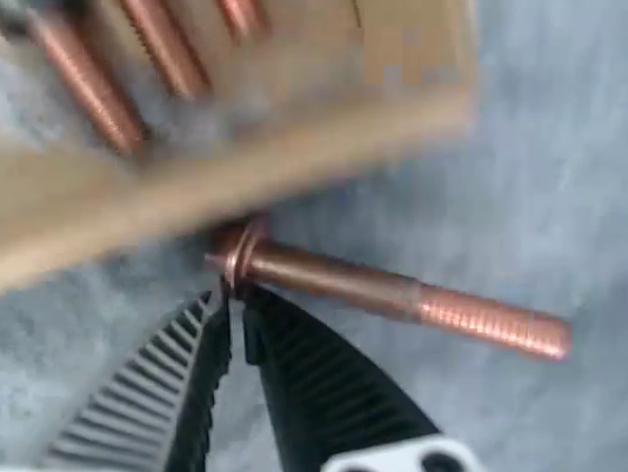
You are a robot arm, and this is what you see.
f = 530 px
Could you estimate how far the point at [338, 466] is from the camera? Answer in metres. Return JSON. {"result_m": 0.074}
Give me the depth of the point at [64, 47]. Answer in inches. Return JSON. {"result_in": 4.2}
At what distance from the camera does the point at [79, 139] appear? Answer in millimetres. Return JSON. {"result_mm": 121}
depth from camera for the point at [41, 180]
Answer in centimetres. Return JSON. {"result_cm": 12.1}
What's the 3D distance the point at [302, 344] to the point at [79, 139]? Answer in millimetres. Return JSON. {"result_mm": 70}
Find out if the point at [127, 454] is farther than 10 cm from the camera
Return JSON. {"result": false}
